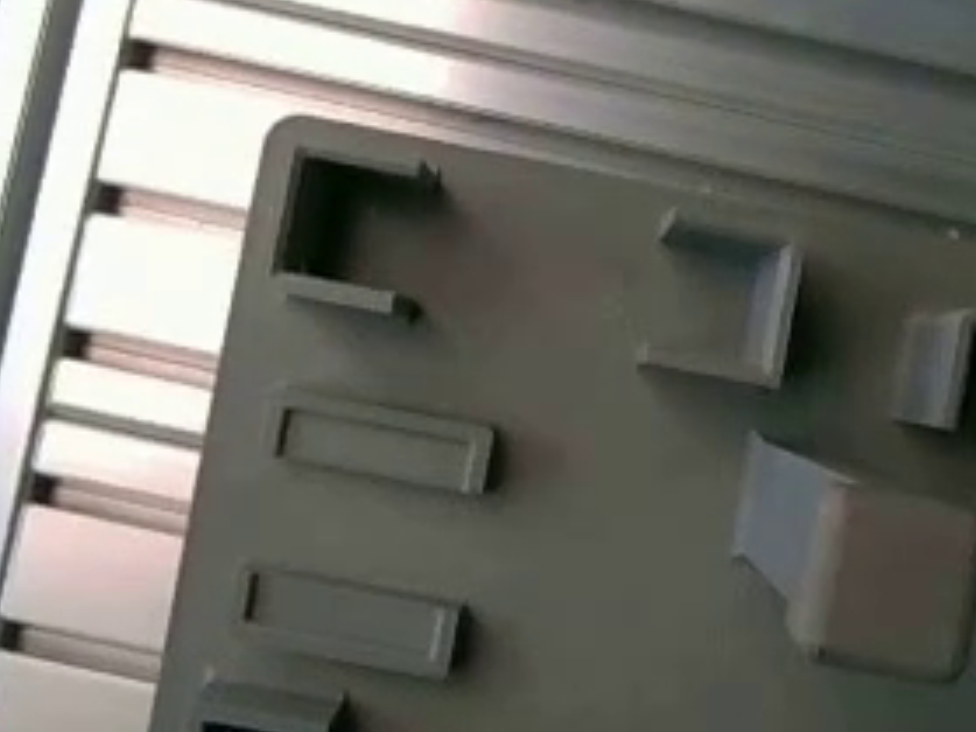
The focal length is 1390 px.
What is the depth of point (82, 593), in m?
0.369
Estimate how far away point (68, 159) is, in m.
0.372
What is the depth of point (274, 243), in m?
0.328
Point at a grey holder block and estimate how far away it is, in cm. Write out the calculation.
Location: (879, 569)
Opposite edges: (819, 661), (879, 489)
Apparent size = sqrt((879 - 819)**2 + (661 - 489)**2) = 182 px
True size ~ 3.0 cm
Depth = focal length * true size / apparent size = 1390 * 3.0 / 182 = 22.9 cm
